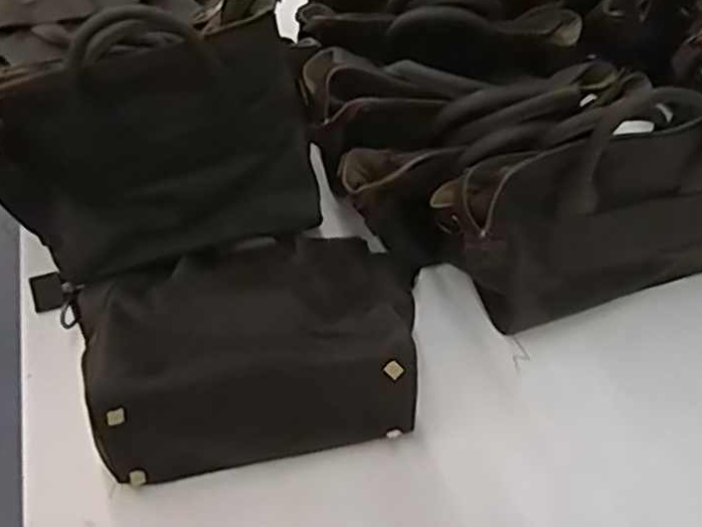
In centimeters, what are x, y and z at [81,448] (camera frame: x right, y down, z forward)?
(-21.8, 14.9, 57.3)

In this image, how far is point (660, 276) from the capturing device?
65.2 cm

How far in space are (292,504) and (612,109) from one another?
1.271ft

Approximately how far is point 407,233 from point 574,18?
309mm

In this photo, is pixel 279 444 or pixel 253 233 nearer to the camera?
pixel 279 444

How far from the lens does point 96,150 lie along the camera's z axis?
566 mm

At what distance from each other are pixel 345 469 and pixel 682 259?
36.6 centimetres

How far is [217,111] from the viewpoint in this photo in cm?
57.8

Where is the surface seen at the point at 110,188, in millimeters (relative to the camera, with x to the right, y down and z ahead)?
(-204, -65, 588)

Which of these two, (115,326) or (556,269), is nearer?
(115,326)

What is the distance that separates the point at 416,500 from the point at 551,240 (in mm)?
234

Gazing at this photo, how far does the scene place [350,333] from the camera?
20.51 inches

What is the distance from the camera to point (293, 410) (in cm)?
52.9

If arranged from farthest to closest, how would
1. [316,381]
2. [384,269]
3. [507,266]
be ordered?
1. [384,269]
2. [507,266]
3. [316,381]

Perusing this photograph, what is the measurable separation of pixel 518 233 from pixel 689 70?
11.17 inches

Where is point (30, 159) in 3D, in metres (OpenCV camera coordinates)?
(-0.260, -0.085, 0.562)

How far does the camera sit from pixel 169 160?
1.931 feet

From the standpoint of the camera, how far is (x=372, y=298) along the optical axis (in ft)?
1.861

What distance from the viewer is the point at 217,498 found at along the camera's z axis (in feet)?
1.810

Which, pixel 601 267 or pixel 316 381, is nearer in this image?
pixel 316 381

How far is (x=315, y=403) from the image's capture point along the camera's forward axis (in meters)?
0.525

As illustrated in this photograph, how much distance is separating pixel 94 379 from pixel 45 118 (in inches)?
8.25

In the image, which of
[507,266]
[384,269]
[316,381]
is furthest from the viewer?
[384,269]
